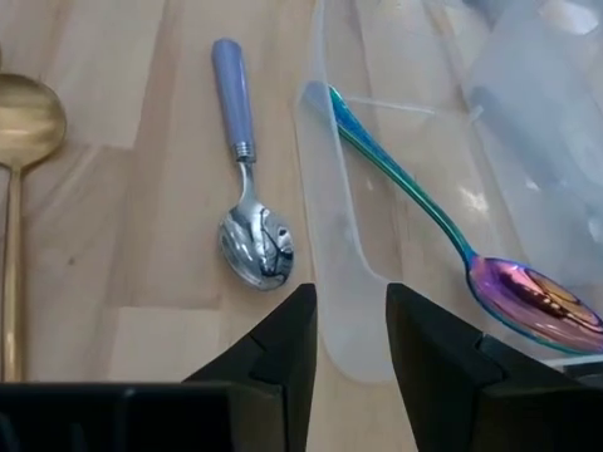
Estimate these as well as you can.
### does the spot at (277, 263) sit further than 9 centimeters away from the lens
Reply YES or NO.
YES

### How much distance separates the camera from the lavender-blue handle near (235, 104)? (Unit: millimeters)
230

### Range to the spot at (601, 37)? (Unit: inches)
17.5

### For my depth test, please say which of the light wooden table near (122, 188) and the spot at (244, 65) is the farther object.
spot at (244, 65)

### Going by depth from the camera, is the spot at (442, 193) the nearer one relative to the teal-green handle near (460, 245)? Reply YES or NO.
NO

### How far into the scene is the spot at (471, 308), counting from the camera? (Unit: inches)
8.5

